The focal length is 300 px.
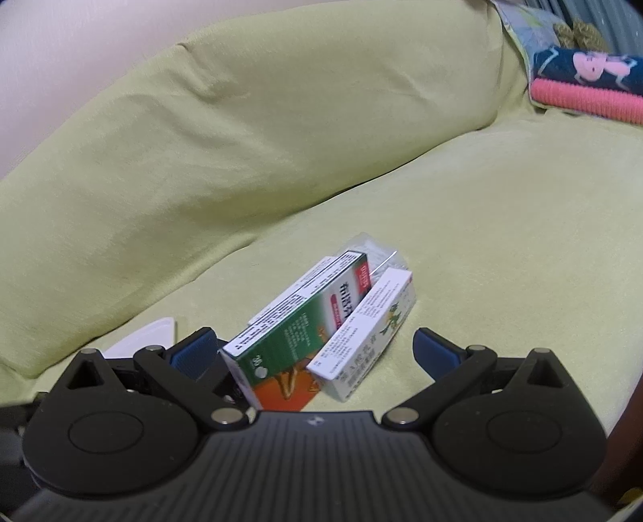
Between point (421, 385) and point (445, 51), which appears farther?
point (445, 51)

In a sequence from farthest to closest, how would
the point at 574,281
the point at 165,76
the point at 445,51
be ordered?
the point at 445,51 > the point at 165,76 > the point at 574,281

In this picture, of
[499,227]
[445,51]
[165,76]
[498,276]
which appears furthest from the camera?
[445,51]

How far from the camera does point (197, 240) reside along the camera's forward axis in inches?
21.63

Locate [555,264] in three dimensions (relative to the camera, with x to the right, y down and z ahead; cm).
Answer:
(21.6, 0.4, 20.9)

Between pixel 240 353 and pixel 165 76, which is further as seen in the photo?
pixel 165 76

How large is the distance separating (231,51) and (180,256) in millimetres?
416

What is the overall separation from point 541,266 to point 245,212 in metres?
0.505

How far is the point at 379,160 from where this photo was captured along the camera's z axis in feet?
1.983

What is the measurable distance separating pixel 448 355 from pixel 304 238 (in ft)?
1.316

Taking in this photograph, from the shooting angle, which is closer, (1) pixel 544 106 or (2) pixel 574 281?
(2) pixel 574 281

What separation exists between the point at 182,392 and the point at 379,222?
0.387m

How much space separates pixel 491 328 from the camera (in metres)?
0.197

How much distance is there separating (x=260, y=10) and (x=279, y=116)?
50.6 centimetres

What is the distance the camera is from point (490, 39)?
0.592 meters

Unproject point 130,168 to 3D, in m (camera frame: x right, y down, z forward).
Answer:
(-0.351, -0.172, 0.465)

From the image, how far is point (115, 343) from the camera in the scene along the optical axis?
0.420m

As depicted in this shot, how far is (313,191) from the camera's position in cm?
60.3

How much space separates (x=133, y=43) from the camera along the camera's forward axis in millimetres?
569

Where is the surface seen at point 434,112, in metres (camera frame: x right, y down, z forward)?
(0.272, -0.342, 0.599)

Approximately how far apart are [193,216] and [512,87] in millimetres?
975

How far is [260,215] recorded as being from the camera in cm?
59.1

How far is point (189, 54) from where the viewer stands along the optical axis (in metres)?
0.453
